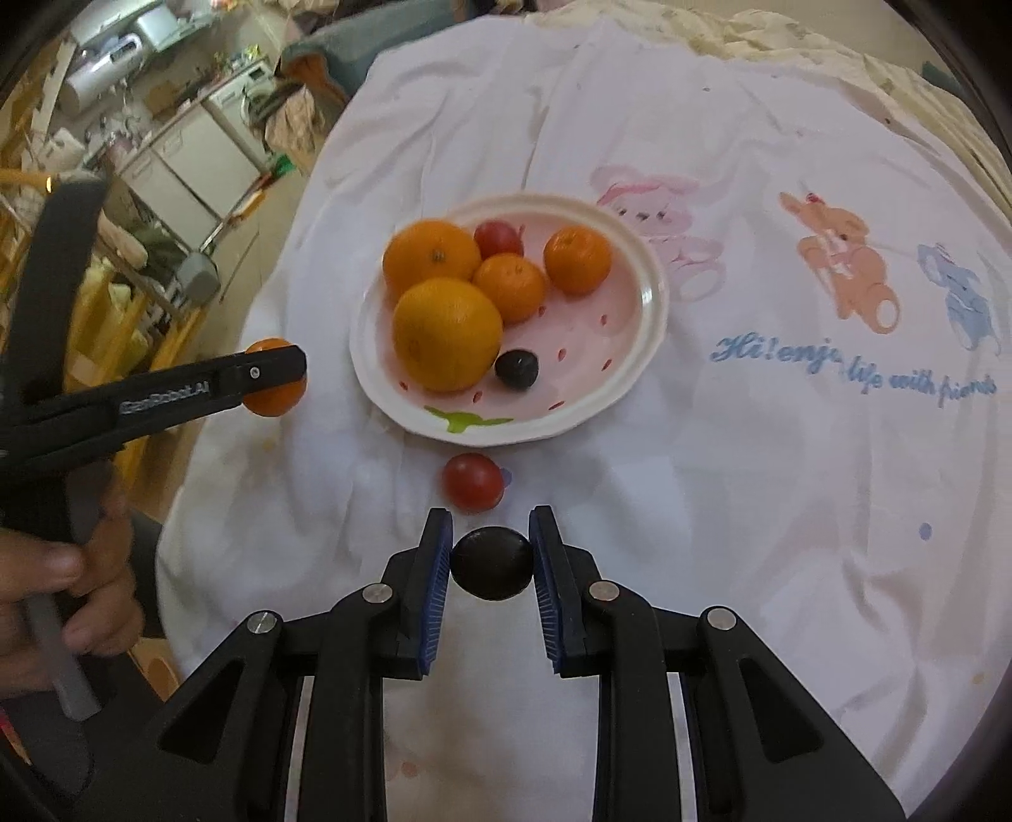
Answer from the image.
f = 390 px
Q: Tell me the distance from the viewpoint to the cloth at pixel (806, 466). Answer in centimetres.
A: 14.5
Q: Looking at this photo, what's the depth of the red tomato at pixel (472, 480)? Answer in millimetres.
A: 185
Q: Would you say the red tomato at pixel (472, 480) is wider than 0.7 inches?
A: yes
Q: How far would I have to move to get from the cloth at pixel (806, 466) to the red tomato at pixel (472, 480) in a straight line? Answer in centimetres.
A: 17.0
